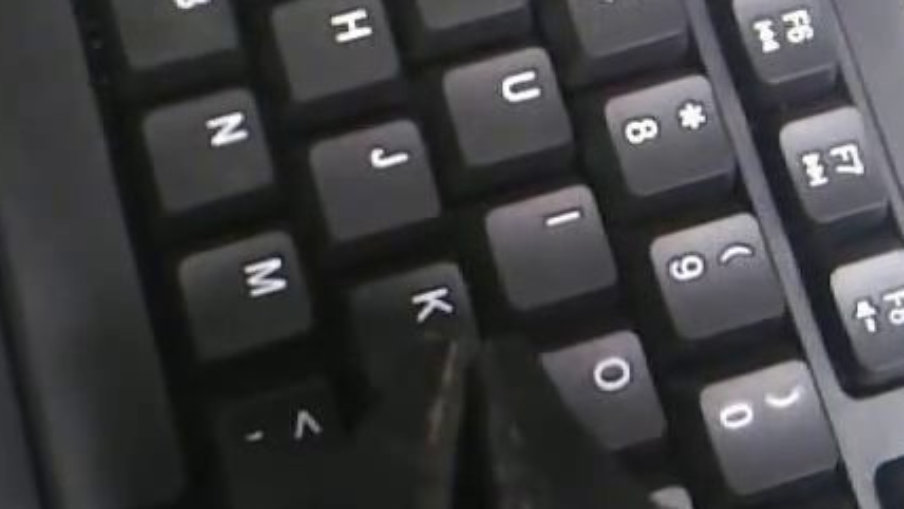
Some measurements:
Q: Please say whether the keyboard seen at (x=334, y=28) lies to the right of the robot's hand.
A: no
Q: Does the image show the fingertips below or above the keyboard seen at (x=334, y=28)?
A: below
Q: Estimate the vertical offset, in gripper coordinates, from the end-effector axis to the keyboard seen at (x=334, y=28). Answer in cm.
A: 4.4 up
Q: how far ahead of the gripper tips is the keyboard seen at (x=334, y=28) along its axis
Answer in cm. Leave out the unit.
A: 3.5
